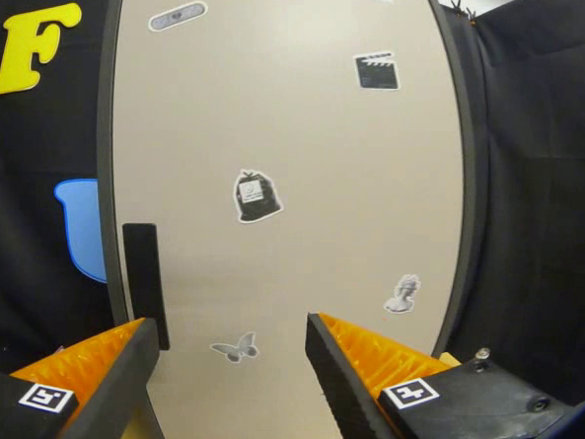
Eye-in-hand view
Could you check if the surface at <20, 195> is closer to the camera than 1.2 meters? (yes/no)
Yes
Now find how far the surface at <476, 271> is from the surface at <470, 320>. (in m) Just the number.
0.204
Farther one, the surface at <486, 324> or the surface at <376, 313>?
surface at <486, 324>
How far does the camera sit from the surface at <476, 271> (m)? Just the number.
0.953
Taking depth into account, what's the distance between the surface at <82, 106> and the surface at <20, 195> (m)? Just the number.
0.299
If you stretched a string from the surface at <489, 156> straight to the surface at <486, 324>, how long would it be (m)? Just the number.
0.642
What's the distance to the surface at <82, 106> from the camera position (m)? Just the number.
0.594
